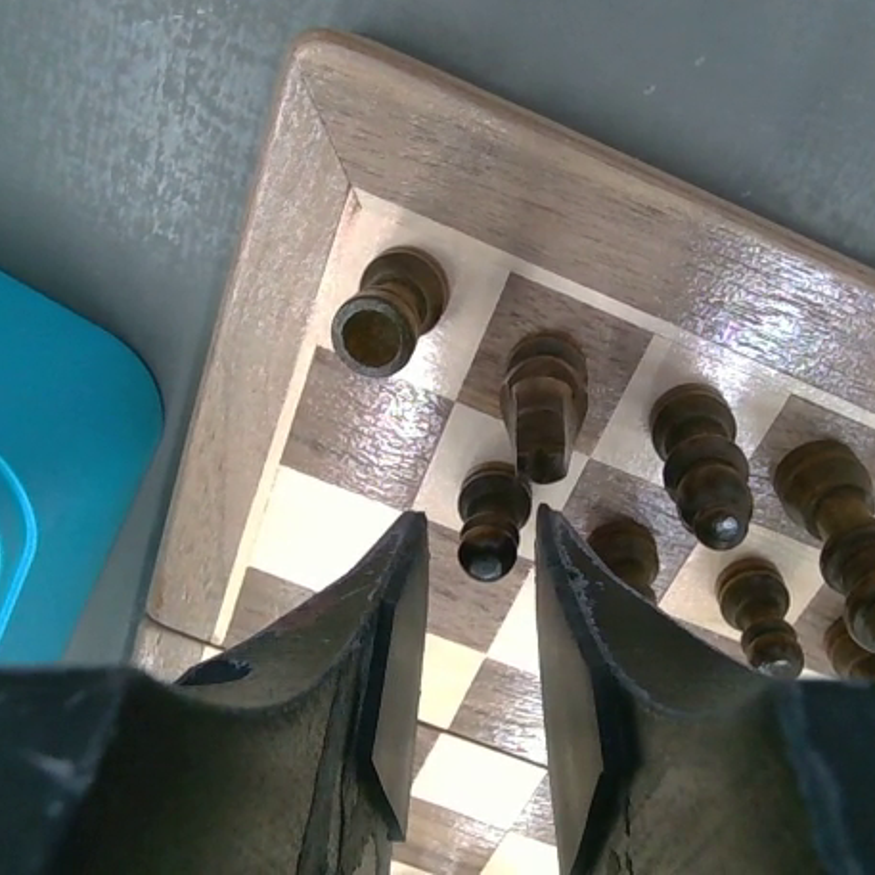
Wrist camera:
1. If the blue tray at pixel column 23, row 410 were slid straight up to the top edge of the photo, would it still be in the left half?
yes
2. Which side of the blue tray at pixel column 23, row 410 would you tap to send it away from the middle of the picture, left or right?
right
